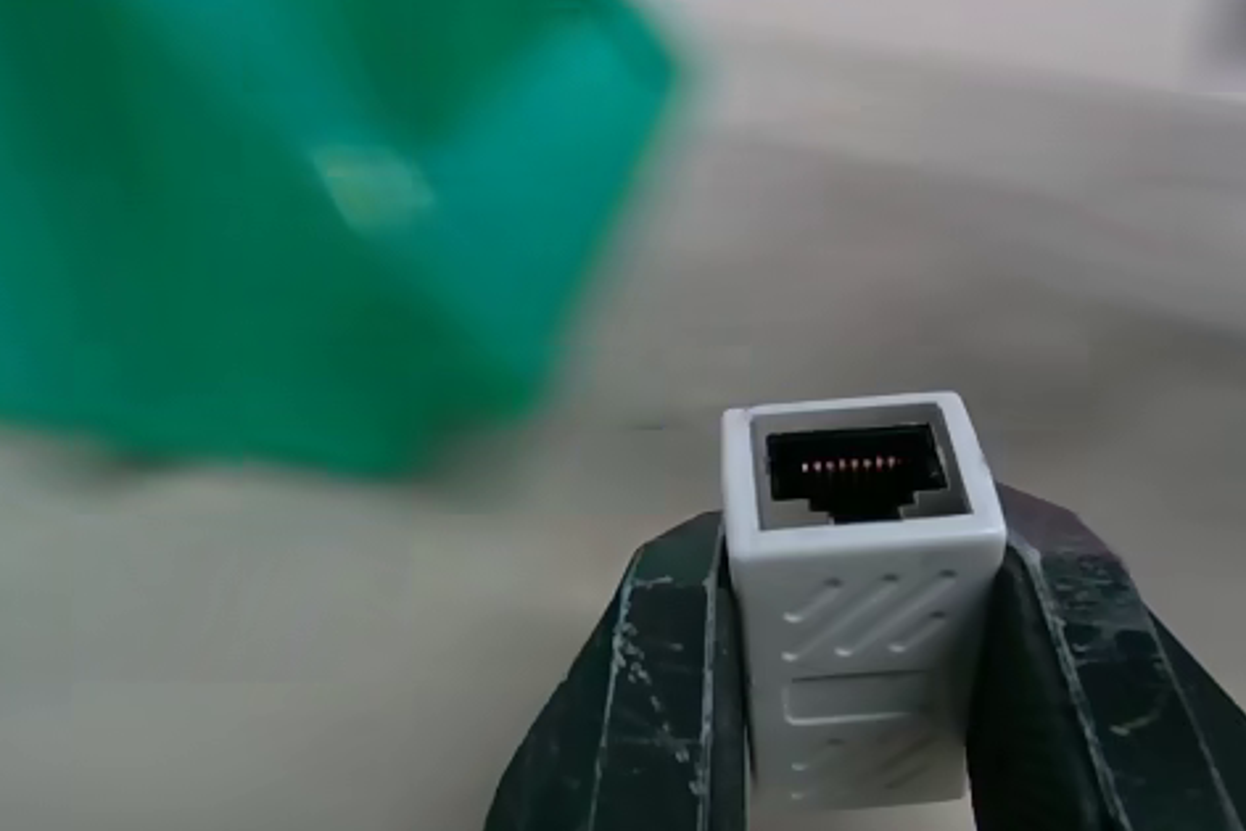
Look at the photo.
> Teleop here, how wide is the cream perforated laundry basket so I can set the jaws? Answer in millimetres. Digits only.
No cream perforated laundry basket visible
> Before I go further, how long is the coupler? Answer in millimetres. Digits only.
35
